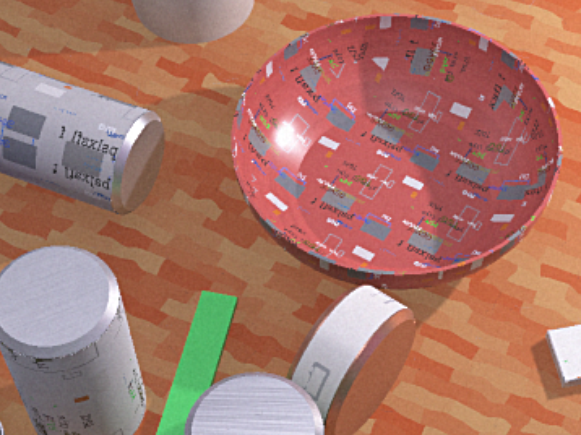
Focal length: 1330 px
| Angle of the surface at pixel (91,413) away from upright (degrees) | 0 |
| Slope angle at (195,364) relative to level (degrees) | 0 |
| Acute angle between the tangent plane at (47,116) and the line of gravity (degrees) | 75 |
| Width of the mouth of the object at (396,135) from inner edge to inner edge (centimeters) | 19.3 |
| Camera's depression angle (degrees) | 55 |
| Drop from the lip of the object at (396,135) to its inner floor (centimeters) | 5.0 |
